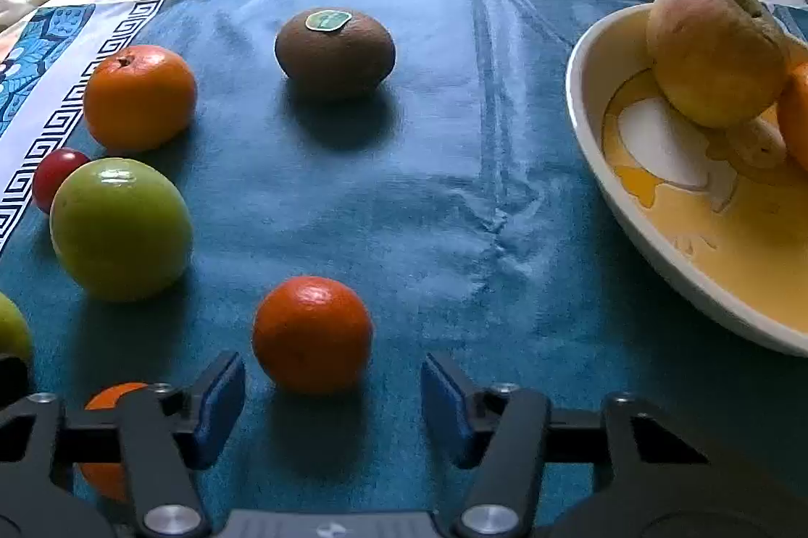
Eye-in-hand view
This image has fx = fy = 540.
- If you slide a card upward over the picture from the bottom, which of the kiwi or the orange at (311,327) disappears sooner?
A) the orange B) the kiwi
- A
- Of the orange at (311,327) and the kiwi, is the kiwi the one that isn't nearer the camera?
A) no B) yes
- B
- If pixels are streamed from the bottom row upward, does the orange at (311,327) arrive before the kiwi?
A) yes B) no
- A
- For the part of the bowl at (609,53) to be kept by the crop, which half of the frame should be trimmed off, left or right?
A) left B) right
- A
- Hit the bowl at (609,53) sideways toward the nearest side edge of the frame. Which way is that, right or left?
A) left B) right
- B
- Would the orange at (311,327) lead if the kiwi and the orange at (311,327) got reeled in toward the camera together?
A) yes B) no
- A
